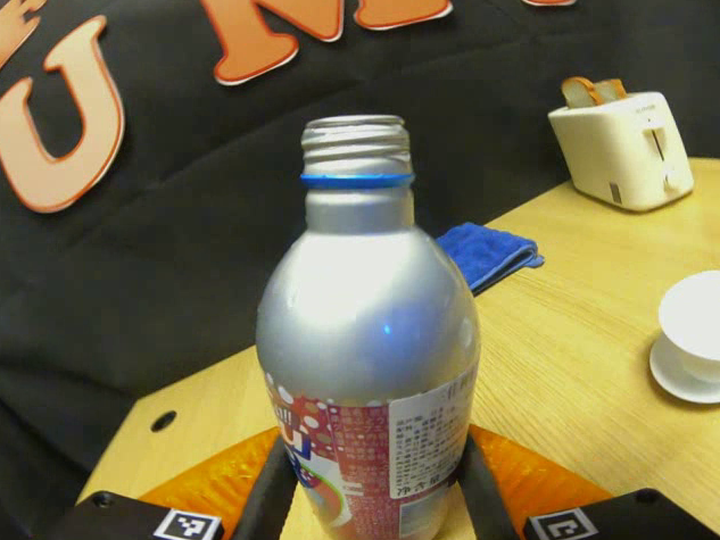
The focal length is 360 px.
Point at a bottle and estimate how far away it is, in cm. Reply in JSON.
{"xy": [366, 308], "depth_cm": 7.8}
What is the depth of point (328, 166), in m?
0.08
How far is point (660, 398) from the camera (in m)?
0.16
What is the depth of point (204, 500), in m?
0.08
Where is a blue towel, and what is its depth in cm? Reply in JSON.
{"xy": [488, 251], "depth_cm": 44.5}
